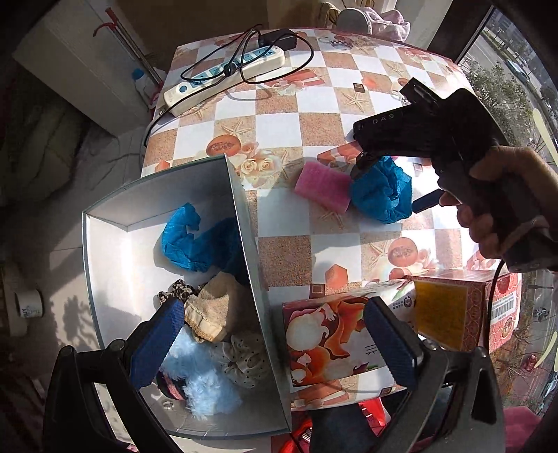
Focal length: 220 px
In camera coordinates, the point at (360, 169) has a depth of 20.8 cm.
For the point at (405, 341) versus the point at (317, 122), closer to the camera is the point at (405, 341).
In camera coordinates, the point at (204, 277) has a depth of 26.9 cm.
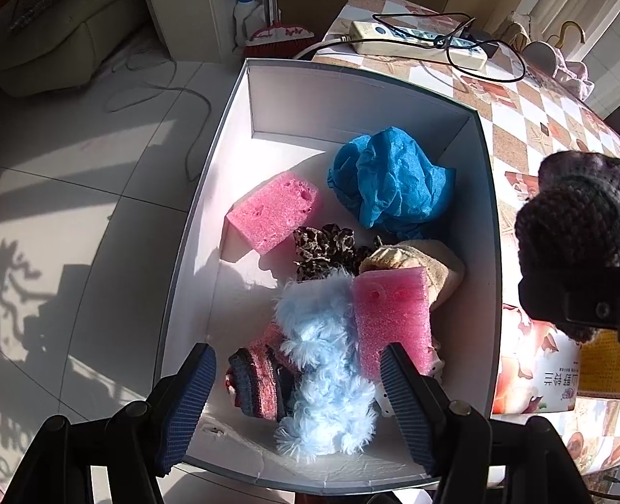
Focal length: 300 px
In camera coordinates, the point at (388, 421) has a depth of 21.0 cm.
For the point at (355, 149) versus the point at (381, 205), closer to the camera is the point at (381, 205).
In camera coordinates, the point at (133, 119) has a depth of 95.3 cm.
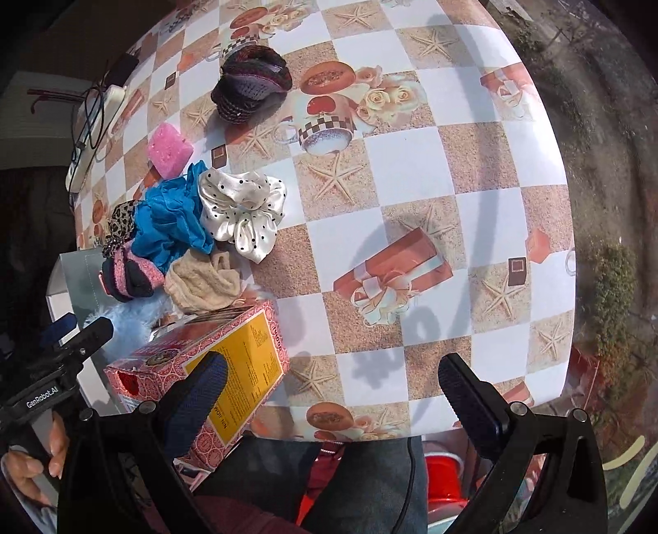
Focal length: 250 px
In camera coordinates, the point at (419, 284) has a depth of 21.1 cm.
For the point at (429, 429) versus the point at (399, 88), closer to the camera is the point at (399, 88).
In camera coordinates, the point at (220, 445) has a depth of 13.0 cm.
